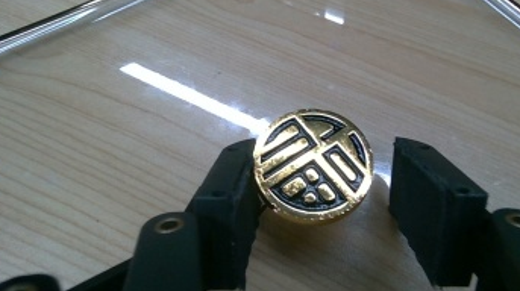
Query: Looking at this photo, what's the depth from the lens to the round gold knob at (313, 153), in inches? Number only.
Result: 3.4
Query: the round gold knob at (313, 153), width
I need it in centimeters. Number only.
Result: 3.0
